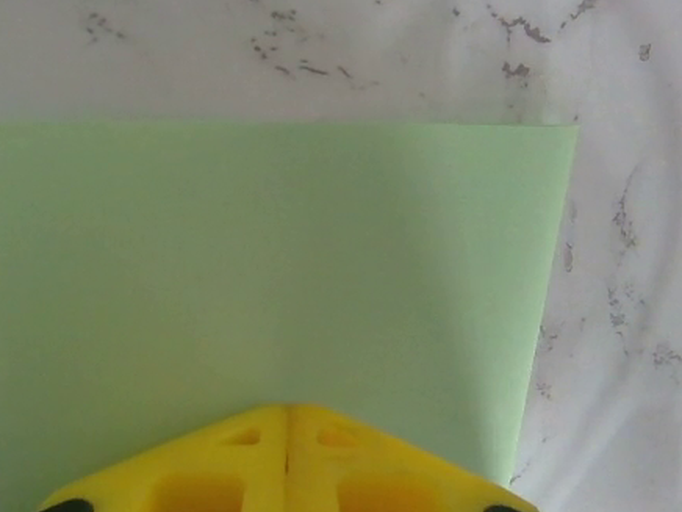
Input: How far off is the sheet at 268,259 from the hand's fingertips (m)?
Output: 0.032
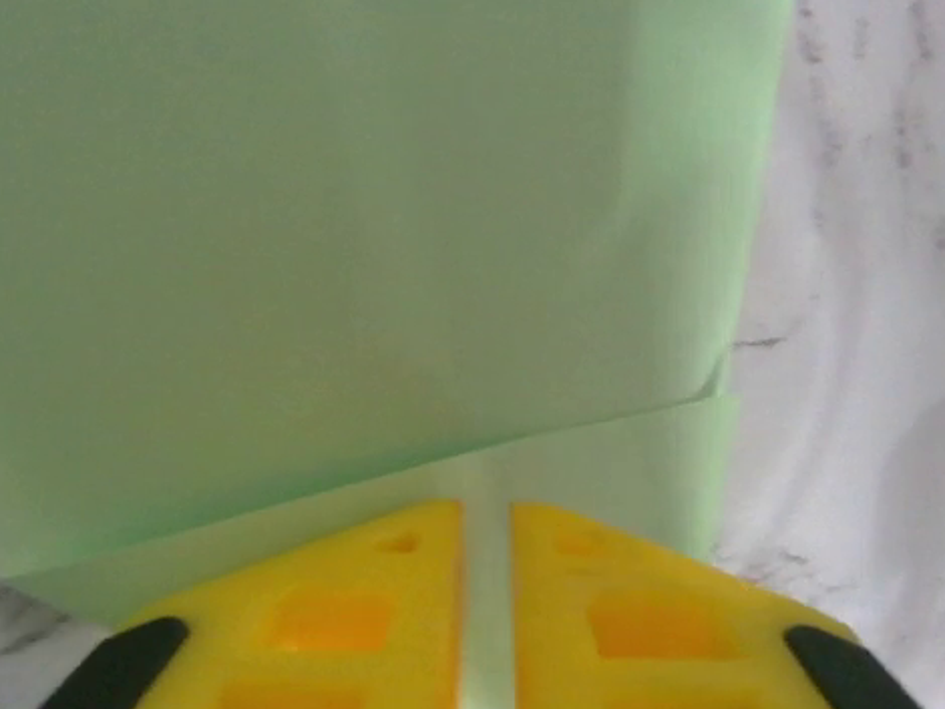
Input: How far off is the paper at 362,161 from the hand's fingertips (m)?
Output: 0.048
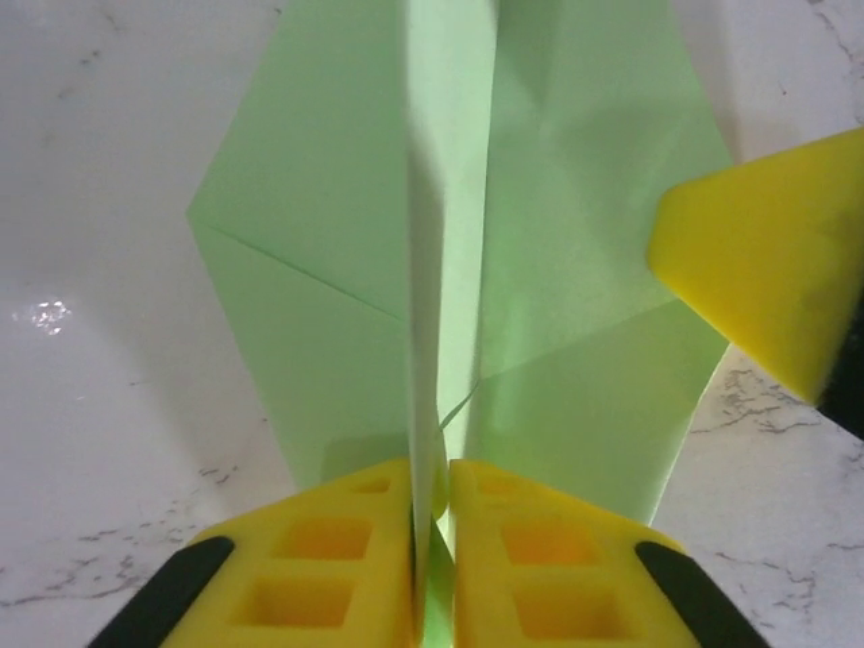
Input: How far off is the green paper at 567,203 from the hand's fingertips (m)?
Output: 0.057
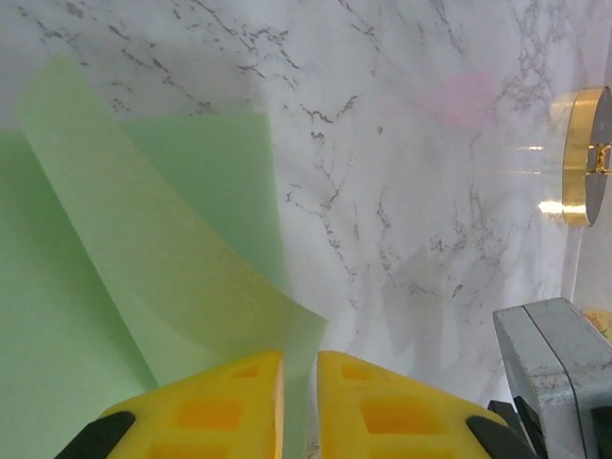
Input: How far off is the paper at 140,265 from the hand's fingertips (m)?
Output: 0.044
